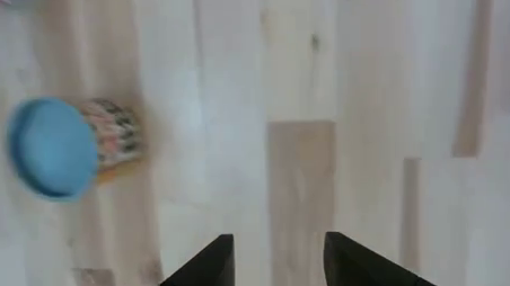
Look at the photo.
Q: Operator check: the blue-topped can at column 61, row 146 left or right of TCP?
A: Looks like left.
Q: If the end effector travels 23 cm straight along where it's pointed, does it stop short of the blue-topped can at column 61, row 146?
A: nope
